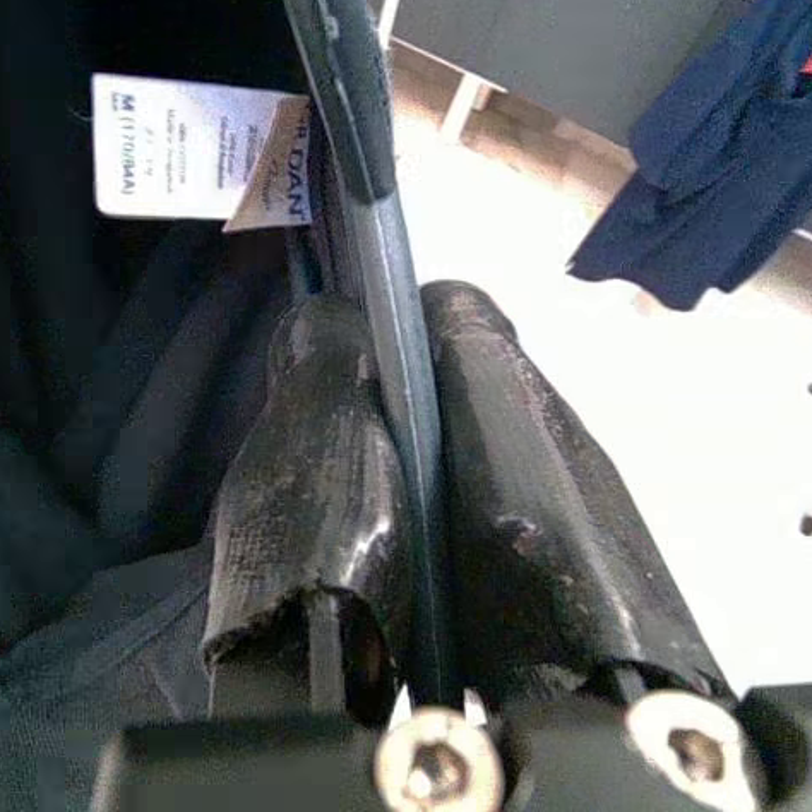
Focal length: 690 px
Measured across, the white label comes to 2.2 cm.
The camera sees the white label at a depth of 11.2 cm.
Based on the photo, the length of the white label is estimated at 3.4 cm.
